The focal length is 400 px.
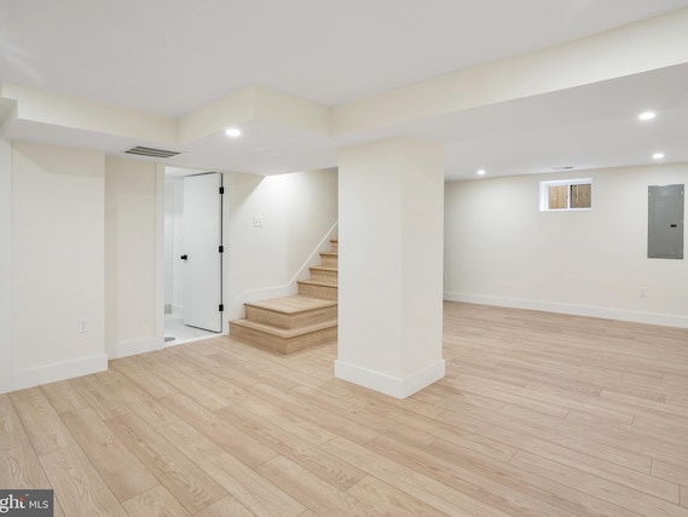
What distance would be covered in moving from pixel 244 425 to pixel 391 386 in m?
1.15

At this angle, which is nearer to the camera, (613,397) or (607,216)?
(613,397)

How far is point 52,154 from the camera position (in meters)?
3.52

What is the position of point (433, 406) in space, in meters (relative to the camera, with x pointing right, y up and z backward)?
(0.67, -1.11, -2.97)

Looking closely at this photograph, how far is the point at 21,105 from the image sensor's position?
9.01ft

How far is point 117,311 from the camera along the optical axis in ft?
13.9

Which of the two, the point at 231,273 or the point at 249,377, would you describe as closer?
the point at 249,377

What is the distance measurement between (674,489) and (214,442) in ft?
8.31

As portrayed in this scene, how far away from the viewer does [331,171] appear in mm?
6381

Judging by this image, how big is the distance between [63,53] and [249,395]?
8.45 ft

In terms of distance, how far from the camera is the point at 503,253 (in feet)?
22.6

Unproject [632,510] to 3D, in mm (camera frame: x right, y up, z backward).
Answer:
(1351, -1175, -1819)

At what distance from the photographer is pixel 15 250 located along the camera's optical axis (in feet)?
11.0

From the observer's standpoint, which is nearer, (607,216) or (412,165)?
(412,165)

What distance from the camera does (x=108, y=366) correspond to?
3.95m

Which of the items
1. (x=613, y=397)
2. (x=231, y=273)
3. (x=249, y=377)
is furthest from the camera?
(x=231, y=273)

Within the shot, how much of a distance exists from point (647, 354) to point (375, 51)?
167 inches

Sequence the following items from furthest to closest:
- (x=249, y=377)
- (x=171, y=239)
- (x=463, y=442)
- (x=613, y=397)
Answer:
(x=171, y=239) > (x=249, y=377) > (x=613, y=397) > (x=463, y=442)

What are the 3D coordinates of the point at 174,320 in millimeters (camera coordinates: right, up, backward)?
(-2536, -926, -6075)

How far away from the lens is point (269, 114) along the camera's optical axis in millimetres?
2741

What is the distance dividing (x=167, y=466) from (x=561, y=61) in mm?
3066

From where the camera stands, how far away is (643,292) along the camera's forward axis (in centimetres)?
553

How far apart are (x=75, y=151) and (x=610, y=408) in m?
4.88
